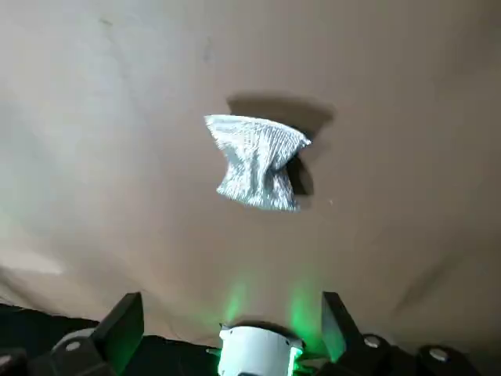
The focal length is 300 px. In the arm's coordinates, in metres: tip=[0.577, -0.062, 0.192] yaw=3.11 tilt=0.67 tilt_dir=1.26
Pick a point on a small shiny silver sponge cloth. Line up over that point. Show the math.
Small shiny silver sponge cloth: at (258, 146)
Spot straight below the gripper: (281, 124)
Offset right in the picture ≈ -0.021 m
Offset up in the picture ≈ -0.029 m
Picture right, in the arm's axes = (cos(yaw), sin(yaw)) = (cos(3.11), sin(3.11)) = (-1.000, 0.032)
Picture up, in the arm's axes = (-sin(yaw), cos(yaw)) = (-0.032, -1.000)
Move = offset right * picture right + offset up * picture up = -0.021 * (-1.000, 0.032) + (-0.029) * (-0.032, -1.000) = (0.022, 0.028) m
Goal = tip + move = (0.577, -0.062) + (0.022, 0.028) = (0.599, -0.034) m
Length of the move = sqrt(0.022^2 + 0.028^2) = 0.036 m
Lined up before the move (within 0.02 m)? 0.036 >= 0.02, so no
